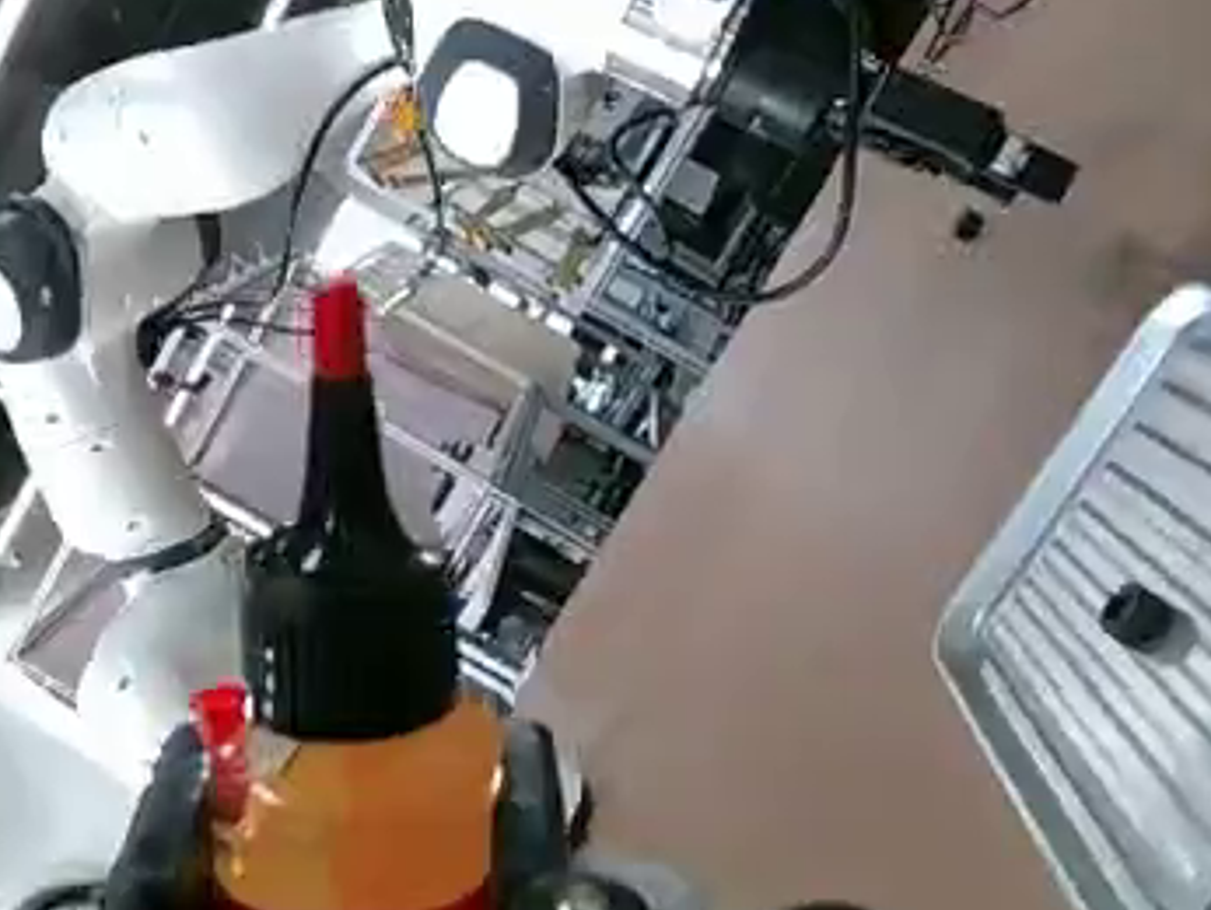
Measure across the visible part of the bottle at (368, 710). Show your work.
Actual span ≈ 2.3 cm
Edges: (255, 707), (492, 715)
Span in the image = √((492 - 255)² + (715 - 707)²) = 237 px
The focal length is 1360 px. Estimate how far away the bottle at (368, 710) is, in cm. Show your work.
Distance from the camera = focal length · actual span / span in the image = 1360 · 2.3 / 237 = 13.2 cm
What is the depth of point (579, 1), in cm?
64.8
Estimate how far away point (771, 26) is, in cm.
62.1
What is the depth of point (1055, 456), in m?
0.594
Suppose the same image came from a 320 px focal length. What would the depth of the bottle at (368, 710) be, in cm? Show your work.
Distance from the camera = focal length · actual span / span in the image = 320 · 2.3 / 237 = 3.1 cm
